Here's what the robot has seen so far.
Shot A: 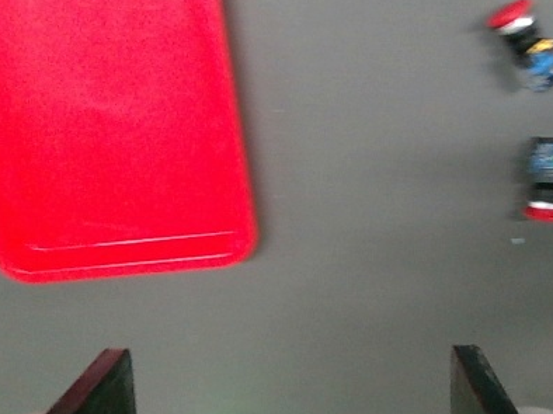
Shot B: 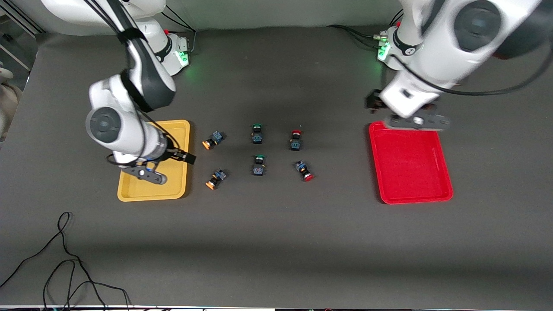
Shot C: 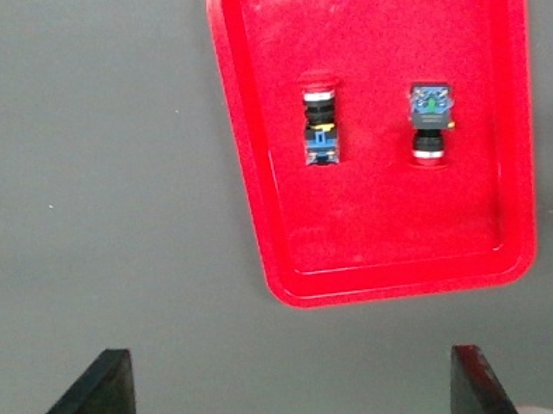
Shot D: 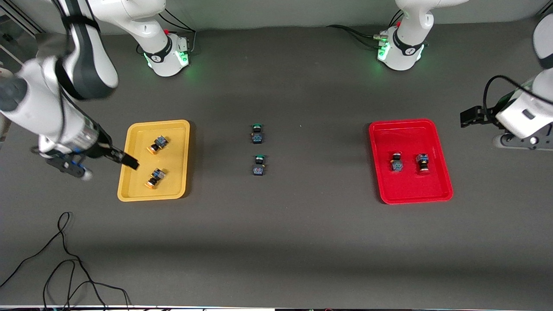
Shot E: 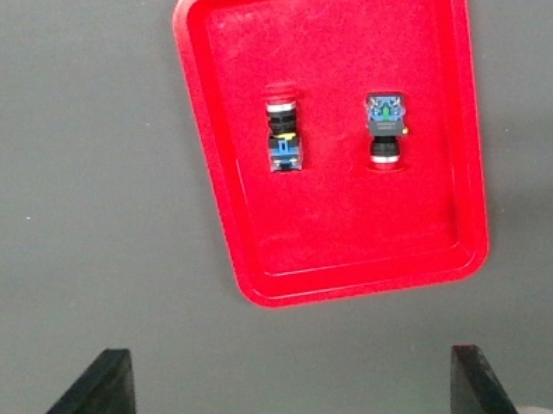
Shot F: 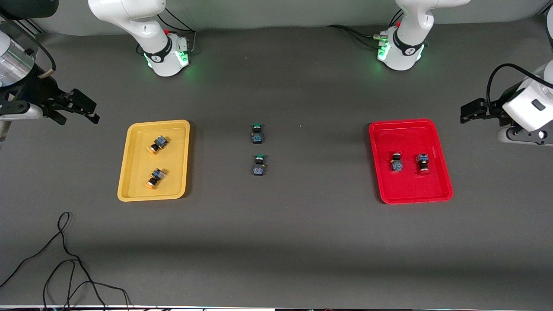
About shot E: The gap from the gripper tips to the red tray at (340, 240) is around 17 inches.
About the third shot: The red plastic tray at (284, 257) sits 15 inches from the gripper's fingertips.
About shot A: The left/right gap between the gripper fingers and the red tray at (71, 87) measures 9 inches to the left.
